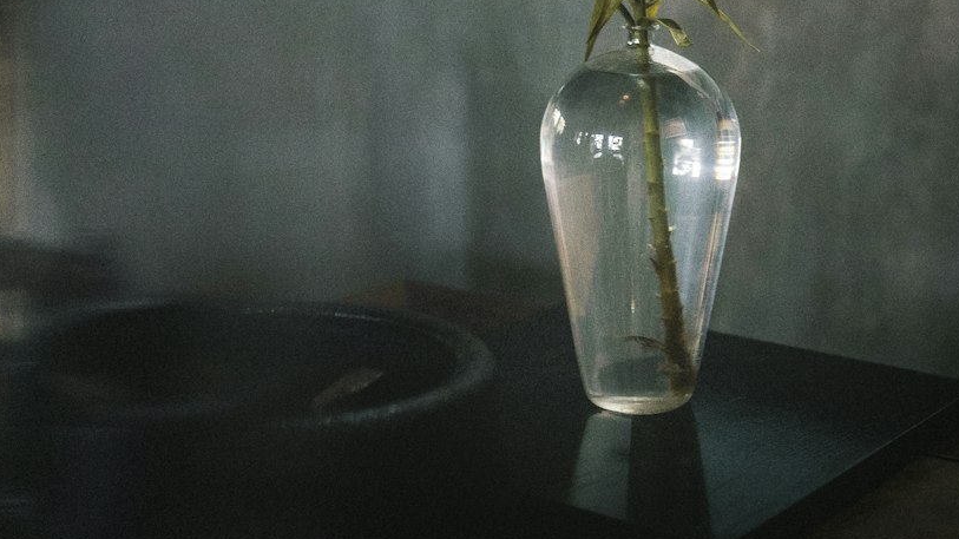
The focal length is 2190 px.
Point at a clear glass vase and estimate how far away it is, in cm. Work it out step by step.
Location: (638, 217)
Opposite edges: (638, 412), (642, 25)
Apparent span = sqrt((642 - 638)^2 + (412 - 25)^2) = 387 px
True span ≈ 20.1 cm
Distance from the camera = focal length * true span / apparent span = 2190 * 20.1 / 387 = 113.7 cm
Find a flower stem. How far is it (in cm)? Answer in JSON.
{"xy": [644, 68], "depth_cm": 115.7}
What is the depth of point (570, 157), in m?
1.133
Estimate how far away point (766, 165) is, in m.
1.706
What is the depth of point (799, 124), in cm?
169.5
